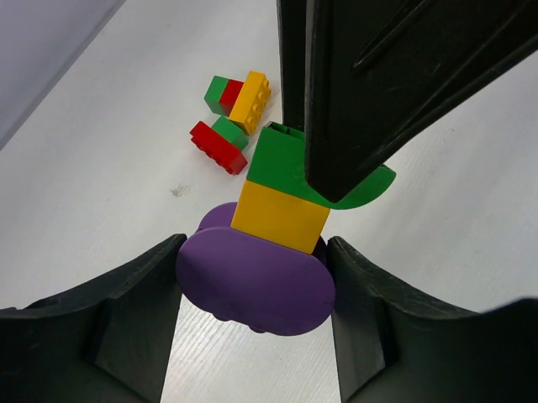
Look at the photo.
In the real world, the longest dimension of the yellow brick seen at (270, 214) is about 29mm.
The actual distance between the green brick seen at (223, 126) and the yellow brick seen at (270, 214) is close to 262mm.
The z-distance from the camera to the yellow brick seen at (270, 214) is 112mm.
